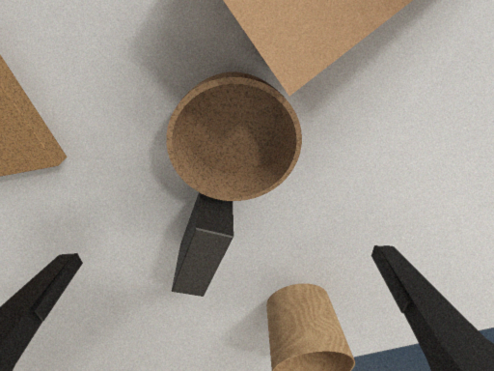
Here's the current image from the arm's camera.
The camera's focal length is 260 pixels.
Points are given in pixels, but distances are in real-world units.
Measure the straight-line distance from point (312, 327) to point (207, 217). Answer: 5.9 in
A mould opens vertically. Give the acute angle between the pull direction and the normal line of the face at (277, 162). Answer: 83°
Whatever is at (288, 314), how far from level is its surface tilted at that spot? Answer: 87°
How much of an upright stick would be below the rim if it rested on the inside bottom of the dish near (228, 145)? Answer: 1.0 in
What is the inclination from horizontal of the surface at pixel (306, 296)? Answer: 87°
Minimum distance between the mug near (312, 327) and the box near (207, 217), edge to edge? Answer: 3.7 in
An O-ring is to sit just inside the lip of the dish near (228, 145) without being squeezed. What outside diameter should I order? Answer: 2.7 in
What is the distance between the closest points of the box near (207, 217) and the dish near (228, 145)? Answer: 0.4 in
